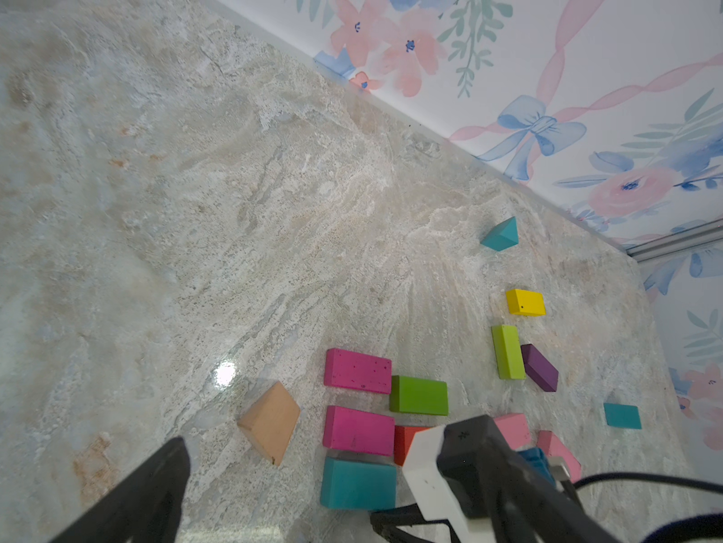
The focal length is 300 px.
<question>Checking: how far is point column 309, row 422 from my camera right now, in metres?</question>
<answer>approximately 0.239 metres</answer>
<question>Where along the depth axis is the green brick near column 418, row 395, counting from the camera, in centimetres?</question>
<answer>approximately 28.6 centimetres</answer>
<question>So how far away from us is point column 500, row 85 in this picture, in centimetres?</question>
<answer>approximately 42.9 centimetres</answer>
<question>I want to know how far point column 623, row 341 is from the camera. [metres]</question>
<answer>approximately 0.588 metres</answer>
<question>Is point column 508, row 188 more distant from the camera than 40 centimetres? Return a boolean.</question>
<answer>true</answer>
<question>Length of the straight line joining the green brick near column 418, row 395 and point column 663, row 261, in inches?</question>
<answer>approximately 30.9 inches</answer>
